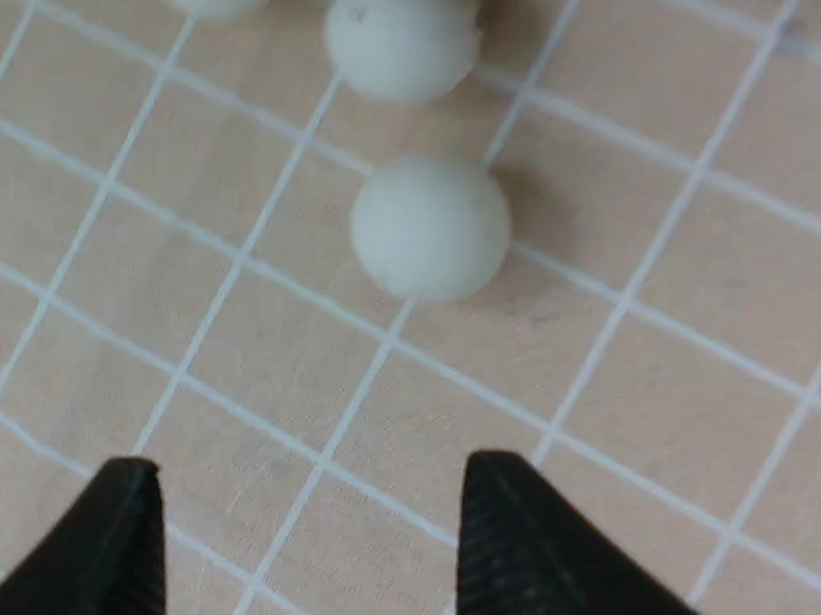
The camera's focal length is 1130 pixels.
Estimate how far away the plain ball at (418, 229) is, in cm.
27.7
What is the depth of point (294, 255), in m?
0.316
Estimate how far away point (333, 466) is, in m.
0.310
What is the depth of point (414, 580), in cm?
30.3
